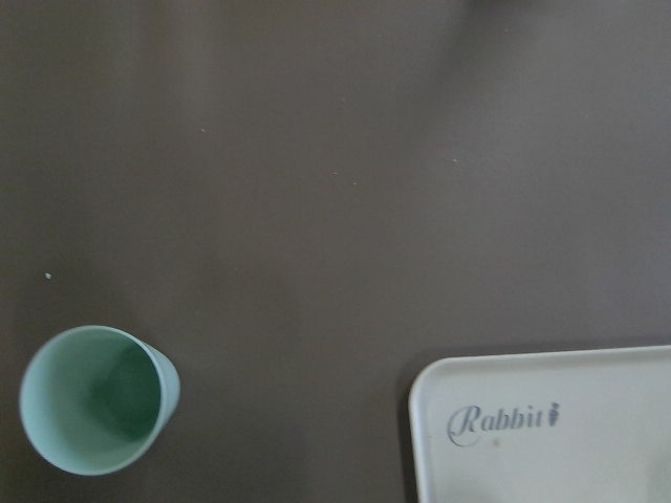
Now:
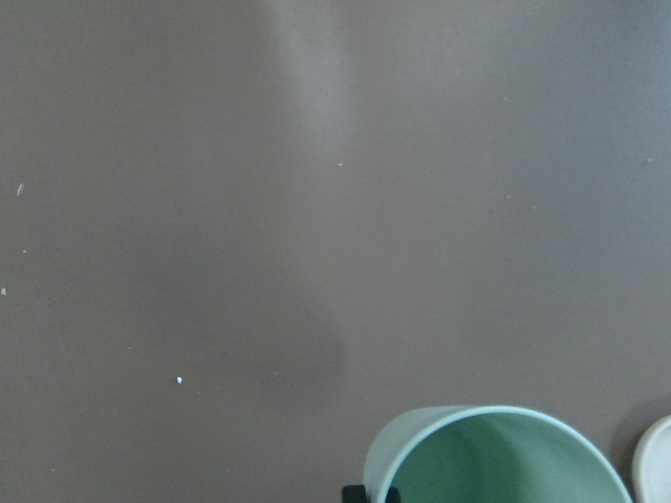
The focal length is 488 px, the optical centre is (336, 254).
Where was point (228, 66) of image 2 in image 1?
[129, 48]
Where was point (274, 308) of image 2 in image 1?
[128, 232]
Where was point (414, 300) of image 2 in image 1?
[243, 241]
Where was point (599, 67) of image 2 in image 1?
[425, 85]
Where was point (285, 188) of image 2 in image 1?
[156, 142]
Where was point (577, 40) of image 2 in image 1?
[411, 62]
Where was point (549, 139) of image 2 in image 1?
[376, 134]
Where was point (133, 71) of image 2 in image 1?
[55, 43]
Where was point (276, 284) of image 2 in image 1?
[134, 214]
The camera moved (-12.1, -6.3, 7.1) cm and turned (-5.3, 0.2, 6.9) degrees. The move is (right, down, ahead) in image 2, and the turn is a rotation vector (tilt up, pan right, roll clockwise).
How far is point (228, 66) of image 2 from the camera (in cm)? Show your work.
Same point in image 1: (129, 48)
Lens distortion: small
With the camera's turn undone = (129, 48) rotated by (5.3, -0.2, -6.9) degrees = (91, 20)
Shift in x = 91 − 228 = -137 px
Pixels from centre = 91 − 336 = -245 px
Depth = (focal length × move right − pixels from centre × move ahead) ÷ shift = (488 × (-12.1) − (-245) × 7.1) ÷ (-137) = (-5904.8 − (-1739.5)) ÷ (-137) = -4165.3 ÷ (-137) = 30.4 cm
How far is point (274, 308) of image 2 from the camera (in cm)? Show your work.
Same point in image 1: (128, 232)
Lens distortion: small
With the camera's turn undone = (128, 232) rotated by (5.3, -0.2, -6.9) degrees = (121, 212)
Shift in x = 121 − 274 = -153 px
Pixels from centre = 121 − 336 = -215 px
Depth = (focal length × move right − pixels from centre × move ahead) ÷ shift = (488 × (-12.1) − (-215) × 7.1) ÷ (-153) = (-5904.8 − (-1526.5)) ÷ (-153) = -4378.3 ÷ (-153) = 28.6 cm
